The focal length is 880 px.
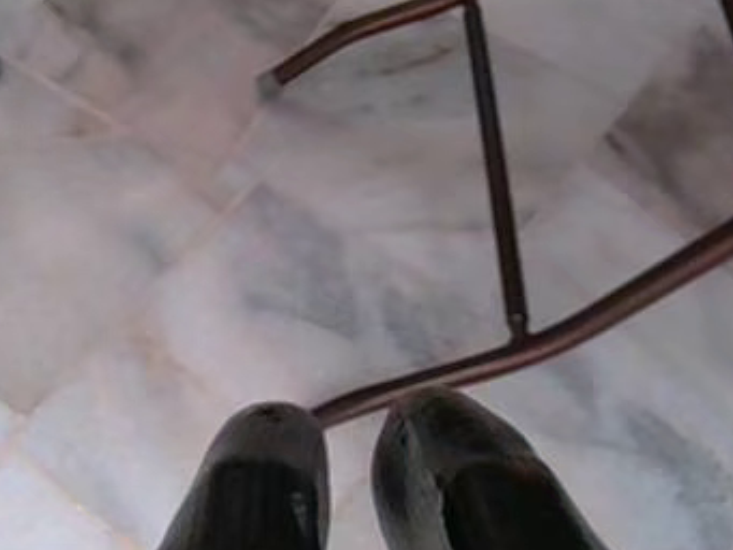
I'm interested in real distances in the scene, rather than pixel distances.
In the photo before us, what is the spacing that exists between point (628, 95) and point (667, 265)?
461 millimetres

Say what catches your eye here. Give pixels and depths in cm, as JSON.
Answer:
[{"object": "metal legs", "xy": [499, 172], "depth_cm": 74.5}, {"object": "tiled floor", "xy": [26, 237], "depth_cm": 85.6}]

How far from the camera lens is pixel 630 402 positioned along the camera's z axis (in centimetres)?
79.9

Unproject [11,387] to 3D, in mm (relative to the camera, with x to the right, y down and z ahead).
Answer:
(-326, 103, 776)

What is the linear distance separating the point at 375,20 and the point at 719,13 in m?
0.43

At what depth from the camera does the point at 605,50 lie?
3.326 ft

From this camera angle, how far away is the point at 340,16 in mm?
1022

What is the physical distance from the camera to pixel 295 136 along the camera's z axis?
932mm

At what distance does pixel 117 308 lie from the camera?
32.39 inches

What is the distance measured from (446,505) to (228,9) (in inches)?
39.89

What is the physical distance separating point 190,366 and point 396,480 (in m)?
0.73

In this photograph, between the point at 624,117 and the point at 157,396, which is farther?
the point at 624,117

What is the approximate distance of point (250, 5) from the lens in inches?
40.33

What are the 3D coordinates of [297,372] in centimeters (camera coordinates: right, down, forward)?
(-6.3, 9.1, 79.9)

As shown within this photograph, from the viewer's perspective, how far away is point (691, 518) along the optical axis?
0.75m

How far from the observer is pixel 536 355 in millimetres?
640

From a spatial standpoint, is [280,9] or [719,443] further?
[280,9]
